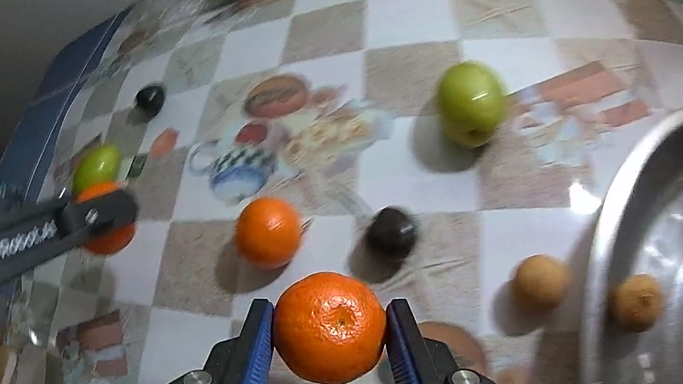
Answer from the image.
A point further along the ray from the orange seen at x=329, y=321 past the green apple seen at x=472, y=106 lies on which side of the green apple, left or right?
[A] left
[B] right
B
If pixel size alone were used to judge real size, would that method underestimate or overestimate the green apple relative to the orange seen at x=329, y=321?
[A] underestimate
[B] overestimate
A
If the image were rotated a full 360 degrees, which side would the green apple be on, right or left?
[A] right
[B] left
A
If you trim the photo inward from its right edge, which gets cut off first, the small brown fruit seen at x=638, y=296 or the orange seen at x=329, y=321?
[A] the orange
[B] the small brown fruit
B
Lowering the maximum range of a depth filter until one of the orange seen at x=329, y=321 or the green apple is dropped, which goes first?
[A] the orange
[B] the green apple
B
